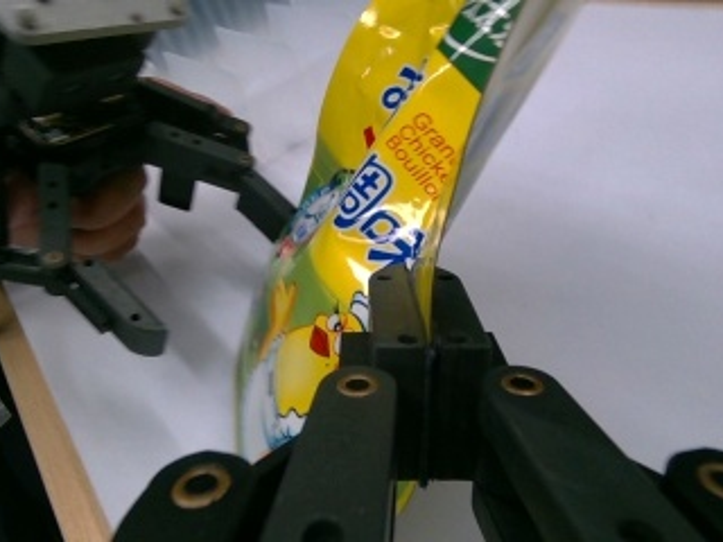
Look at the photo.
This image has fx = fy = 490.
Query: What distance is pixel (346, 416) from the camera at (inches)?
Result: 2.5 inches
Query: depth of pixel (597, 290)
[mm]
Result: 212 millimetres
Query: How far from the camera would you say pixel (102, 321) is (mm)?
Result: 167 millimetres
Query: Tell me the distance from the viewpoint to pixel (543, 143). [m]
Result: 0.301 metres
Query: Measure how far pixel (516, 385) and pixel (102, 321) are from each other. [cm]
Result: 14.6 centimetres
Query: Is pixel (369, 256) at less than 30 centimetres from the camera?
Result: yes
